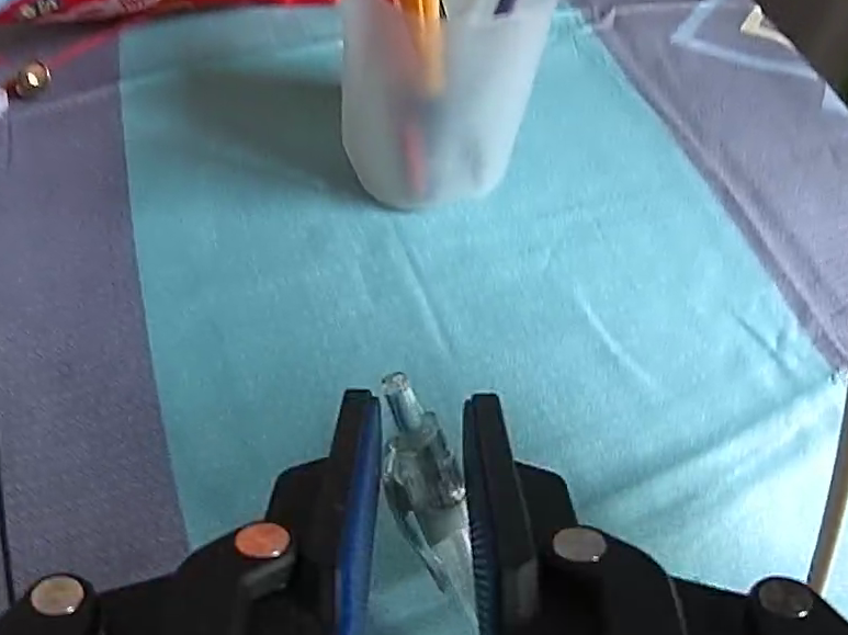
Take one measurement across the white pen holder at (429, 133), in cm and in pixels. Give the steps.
Actual size ≈ 6.9 cm
Opposite edges: (342, 73), (534, 77)
Apparent size = √((534 − 342)² + (77 − 73)²) = 192 px
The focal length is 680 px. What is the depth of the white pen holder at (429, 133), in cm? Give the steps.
Distance from the camera = focal length × actual size ÷ apparent size = 680 × 6.9 ÷ 192 = 24.4 cm
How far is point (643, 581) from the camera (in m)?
0.07
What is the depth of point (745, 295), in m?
0.27
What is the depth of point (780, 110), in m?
0.35
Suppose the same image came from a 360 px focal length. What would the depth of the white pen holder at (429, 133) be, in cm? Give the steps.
Distance from the camera = focal length × actual size ÷ apparent size = 360 × 6.9 ÷ 192 = 12.9 cm
